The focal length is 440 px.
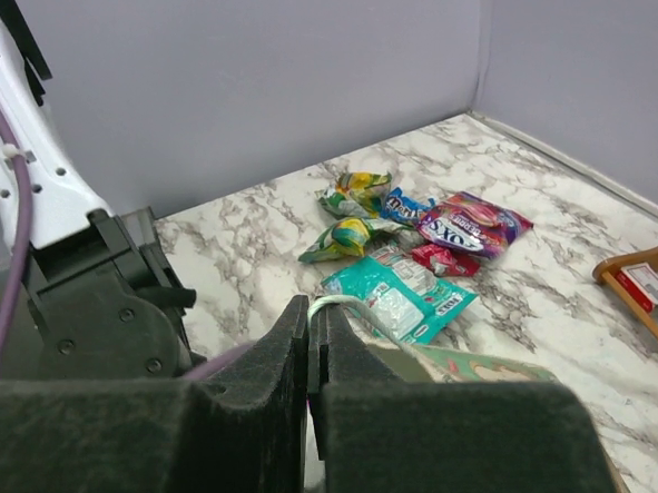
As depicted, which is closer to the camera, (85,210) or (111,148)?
(85,210)

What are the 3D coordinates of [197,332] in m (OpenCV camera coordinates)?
(-0.181, 0.118, 0.603)

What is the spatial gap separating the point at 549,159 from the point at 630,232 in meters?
0.226

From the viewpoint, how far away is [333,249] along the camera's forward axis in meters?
0.617

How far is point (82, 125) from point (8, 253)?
27.3 centimetres

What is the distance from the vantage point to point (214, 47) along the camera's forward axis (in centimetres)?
71.8

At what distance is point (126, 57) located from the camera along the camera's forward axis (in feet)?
2.218

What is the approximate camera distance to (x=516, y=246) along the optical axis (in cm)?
65.5

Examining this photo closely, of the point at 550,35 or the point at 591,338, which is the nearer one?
the point at 591,338

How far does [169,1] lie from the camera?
65.6 centimetres

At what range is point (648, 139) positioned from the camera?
67.1 centimetres

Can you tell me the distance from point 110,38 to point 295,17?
29.5 cm

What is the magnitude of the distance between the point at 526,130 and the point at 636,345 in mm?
528

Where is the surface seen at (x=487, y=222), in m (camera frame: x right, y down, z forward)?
(0.237, -0.037, 0.652)

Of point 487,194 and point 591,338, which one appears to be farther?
point 487,194

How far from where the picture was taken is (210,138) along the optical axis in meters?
0.804

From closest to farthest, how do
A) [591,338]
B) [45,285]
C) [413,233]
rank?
1. [45,285]
2. [591,338]
3. [413,233]

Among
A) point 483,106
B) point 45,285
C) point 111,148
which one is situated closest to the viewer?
point 45,285

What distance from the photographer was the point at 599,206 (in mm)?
702

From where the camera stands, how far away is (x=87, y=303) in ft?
0.651

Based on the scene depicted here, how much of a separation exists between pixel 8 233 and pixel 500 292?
54.4 cm

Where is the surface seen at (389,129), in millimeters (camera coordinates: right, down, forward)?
(131, -254, 954)

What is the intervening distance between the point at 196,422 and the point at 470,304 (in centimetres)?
59.0
